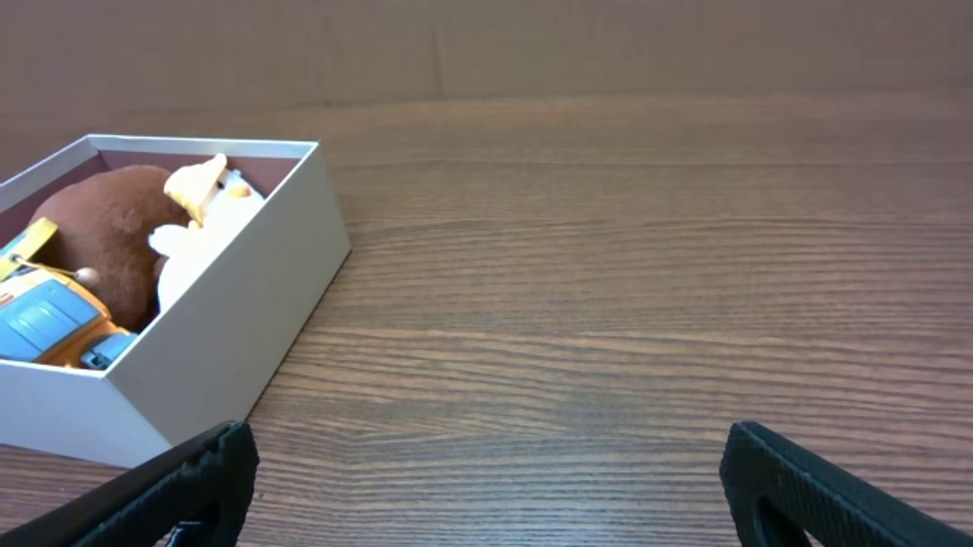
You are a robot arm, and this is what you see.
Along the direction of approach, how far does the brown soft toy at (107, 211) lie ahead of the tips? Tell me briefly.
Answer:
Roughly 8.6 inches ahead of the tips.
Compute the lateral displacement of the brown soft toy at (107, 211) from the center of the fingertips. Tell me briefly.
Answer:
9.3 inches to the left, approximately.
